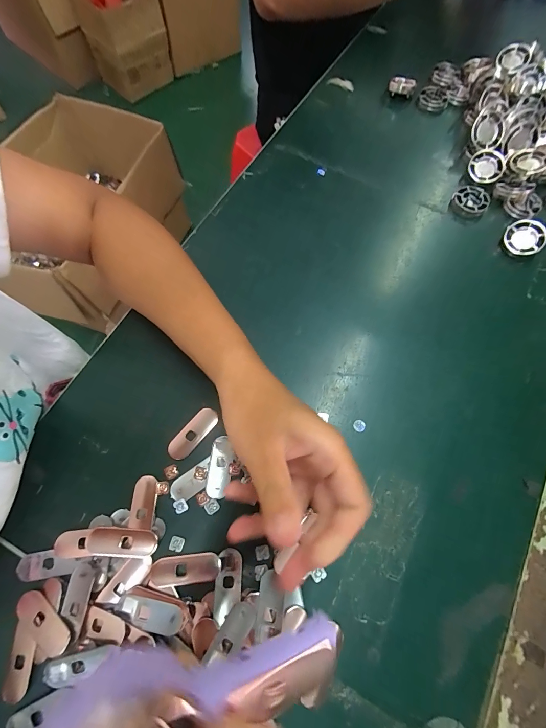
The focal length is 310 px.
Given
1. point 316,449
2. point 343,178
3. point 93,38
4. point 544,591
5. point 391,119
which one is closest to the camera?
point 316,449

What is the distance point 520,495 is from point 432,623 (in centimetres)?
12.4

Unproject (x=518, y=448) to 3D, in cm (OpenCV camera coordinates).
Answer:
(21.0, 7.5, 25.4)

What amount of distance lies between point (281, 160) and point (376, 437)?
34.2 centimetres

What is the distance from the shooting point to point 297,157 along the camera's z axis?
399 millimetres

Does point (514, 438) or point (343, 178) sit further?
point (343, 178)

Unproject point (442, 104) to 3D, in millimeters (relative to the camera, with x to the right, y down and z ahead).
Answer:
(228, -341, 448)

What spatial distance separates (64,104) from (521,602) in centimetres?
155.8

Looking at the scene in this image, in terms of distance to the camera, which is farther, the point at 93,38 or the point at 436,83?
the point at 93,38

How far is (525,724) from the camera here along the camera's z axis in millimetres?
181

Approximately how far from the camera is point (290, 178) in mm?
389

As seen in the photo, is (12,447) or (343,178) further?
(343,178)

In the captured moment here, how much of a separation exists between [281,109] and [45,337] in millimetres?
659

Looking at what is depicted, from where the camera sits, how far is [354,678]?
191mm

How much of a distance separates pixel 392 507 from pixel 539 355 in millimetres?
209

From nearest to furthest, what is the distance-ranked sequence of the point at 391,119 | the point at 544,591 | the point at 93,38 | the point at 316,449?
1. the point at 316,449
2. the point at 544,591
3. the point at 391,119
4. the point at 93,38

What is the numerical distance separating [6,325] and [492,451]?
0.40 m

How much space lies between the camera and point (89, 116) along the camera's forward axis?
1090mm

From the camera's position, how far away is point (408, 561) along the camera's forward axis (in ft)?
0.72

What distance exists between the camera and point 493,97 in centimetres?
40.1

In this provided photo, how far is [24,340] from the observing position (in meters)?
0.26

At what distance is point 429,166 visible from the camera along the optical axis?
38.6 cm

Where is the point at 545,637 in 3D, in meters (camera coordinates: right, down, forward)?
(0.198, 0.200, 0.202)
